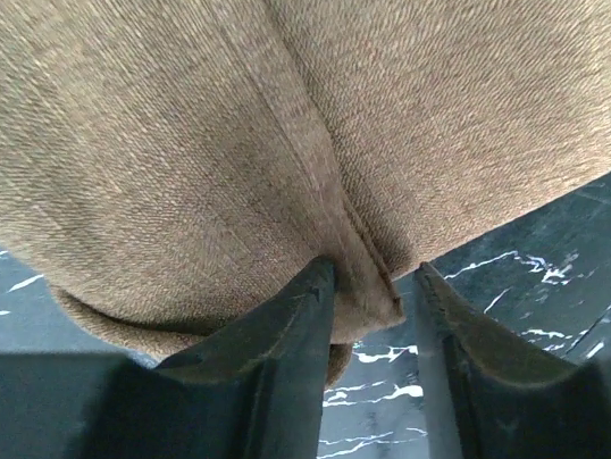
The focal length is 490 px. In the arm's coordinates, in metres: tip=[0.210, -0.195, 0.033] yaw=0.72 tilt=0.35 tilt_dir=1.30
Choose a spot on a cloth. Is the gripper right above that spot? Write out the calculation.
Cloth: at (215, 106)
Spot straight below the gripper: (370, 266)
Error right in the image ~ -0.034 m
Error up in the image ~ 0.057 m
Image right, in the arm's axes = (cos(yaw), sin(yaw)) = (cos(0.72), sin(0.72)) = (0.752, 0.659)
Image up, in the arm's axes = (-sin(yaw), cos(yaw)) = (-0.659, 0.752)
Move = error right * image right + error up * image up = -0.034 * (0.752, 0.659) + 0.057 * (-0.659, 0.752) = (-0.063, 0.020) m
New position = tip + move = (0.210, -0.195) + (-0.063, 0.020) = (0.147, -0.175) m
Distance to move = sqrt((-0.063)**2 + 0.020**2) = 0.066 m
Lined up (within 0.02 m)? 0.066 >= 0.02, so no
